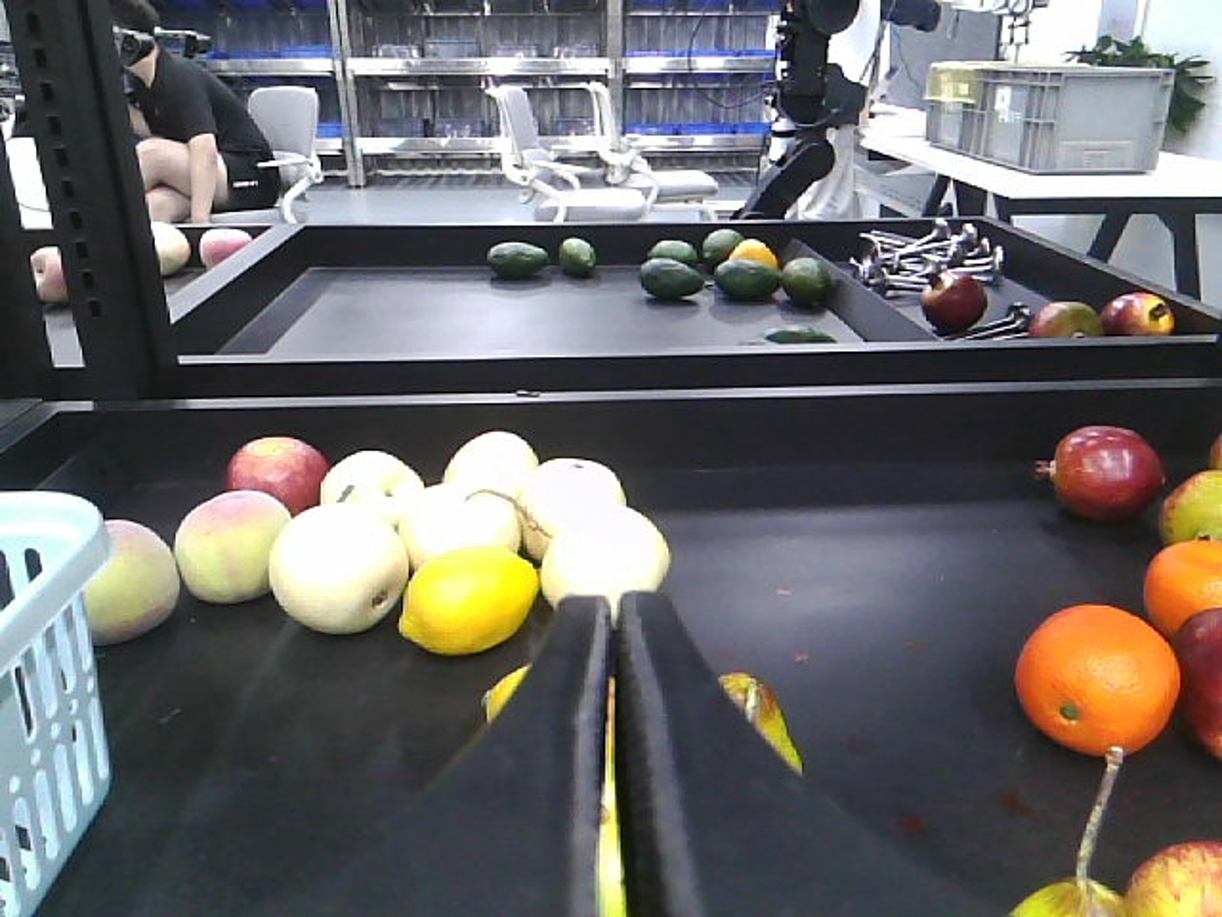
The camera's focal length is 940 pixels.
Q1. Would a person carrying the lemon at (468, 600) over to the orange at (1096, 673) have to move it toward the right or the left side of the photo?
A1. right

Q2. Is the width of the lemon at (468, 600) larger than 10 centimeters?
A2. no

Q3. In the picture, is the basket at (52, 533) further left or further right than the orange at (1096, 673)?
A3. left

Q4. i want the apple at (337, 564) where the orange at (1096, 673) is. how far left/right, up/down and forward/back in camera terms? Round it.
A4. 42 centimeters to the right, 4 centimeters down, 11 centimeters back

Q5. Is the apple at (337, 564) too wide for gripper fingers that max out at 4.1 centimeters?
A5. yes

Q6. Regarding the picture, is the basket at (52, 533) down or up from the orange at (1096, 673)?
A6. up

